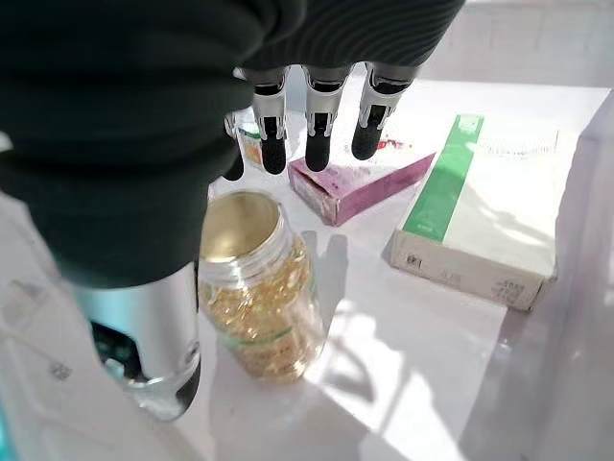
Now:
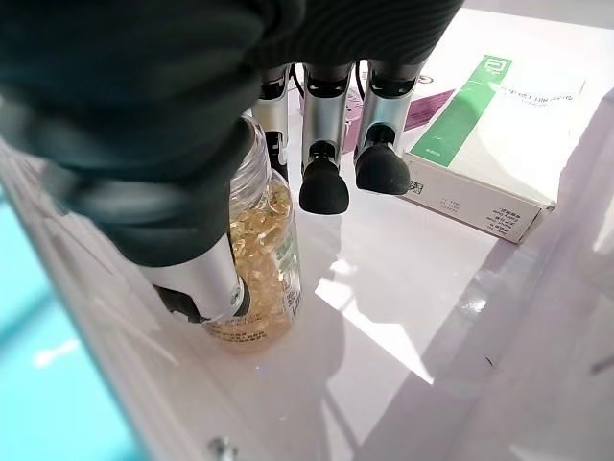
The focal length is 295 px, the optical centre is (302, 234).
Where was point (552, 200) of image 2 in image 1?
[552, 269]
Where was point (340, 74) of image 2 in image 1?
on the gripper
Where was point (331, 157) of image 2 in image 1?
moved
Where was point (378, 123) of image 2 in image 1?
moved
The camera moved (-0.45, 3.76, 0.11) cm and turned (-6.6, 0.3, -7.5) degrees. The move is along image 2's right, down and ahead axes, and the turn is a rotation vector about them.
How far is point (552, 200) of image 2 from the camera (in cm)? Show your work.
In image 1: (552, 269)
Lens distortion: small
Without the rotation = (552, 269) rotated by (6.6, -0.3, 7.5) degrees = (542, 266)
Shift in y = 266 - 200 = 66 px
Pixels from centre = 266 - 234 = 32 px
Depth = (focal length × move down - pixels from centre × move ahead) / shift = (295 × 3.76 - 32 × 0.11) / 66 = (1109.2 - 3.52) / 66 = 1105.68 / 66 = 16.8 cm
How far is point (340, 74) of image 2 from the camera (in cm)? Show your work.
In image 1: it moves with the camera, so can't triangulate
Depth by eye ≈ 11.9 cm
